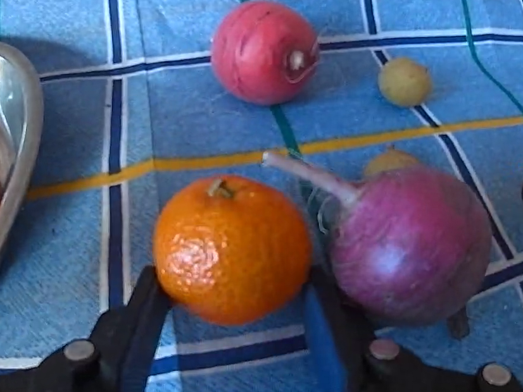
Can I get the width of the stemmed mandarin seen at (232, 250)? That'd be about 0.044 metres.
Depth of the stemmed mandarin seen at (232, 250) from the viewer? Depth: 0.095 metres.
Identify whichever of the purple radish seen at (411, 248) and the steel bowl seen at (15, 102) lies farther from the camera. I think the steel bowl.
